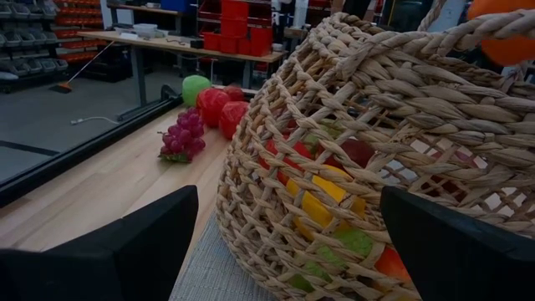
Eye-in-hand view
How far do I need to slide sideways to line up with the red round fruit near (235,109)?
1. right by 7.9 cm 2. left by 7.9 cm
2

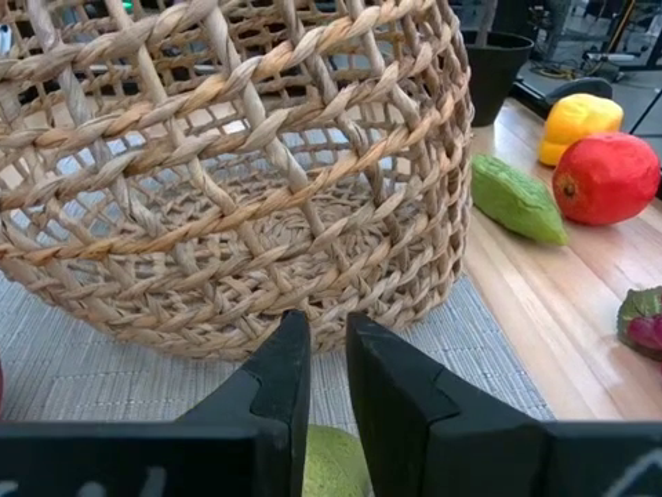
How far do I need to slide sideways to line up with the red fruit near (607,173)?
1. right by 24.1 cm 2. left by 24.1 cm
1

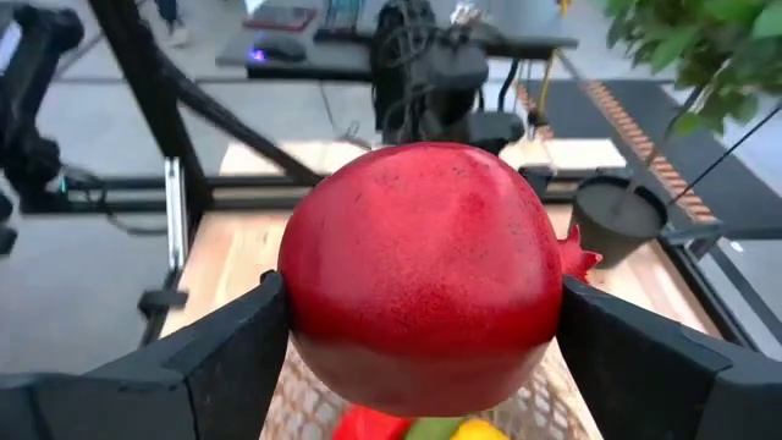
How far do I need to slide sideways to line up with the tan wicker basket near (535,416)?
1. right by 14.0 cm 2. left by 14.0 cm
1

